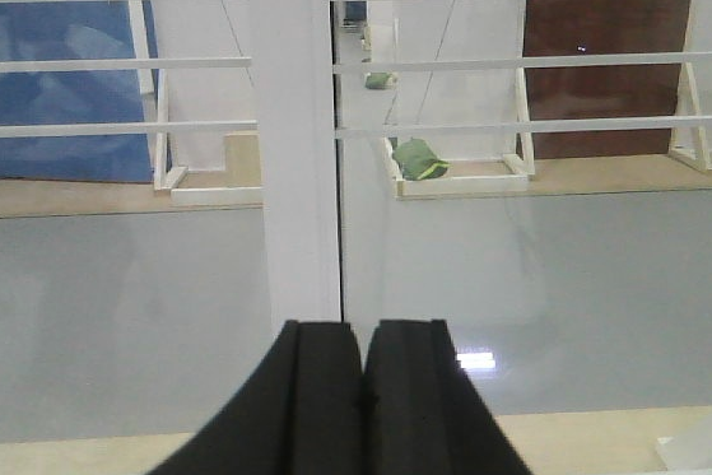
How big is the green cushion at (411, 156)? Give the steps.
Physical size ≈ 4.9 cm
Edge pixels: (398, 144), (433, 178)
Size in the image = √((433 − 398)² + (178 − 144)²) = 49 px
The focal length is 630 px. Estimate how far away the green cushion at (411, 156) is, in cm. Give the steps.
Distance = focal length × physical size ÷ size in the image = 630 × 4.9 ÷ 49 = 63.0 cm
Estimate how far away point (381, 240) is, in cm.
62.2
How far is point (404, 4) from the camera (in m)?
0.548
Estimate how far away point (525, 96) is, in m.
0.592
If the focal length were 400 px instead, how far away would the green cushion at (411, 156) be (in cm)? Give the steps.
Distance = focal length × physical size ÷ size in the image = 400 × 4.9 ÷ 49 = 40.0 cm
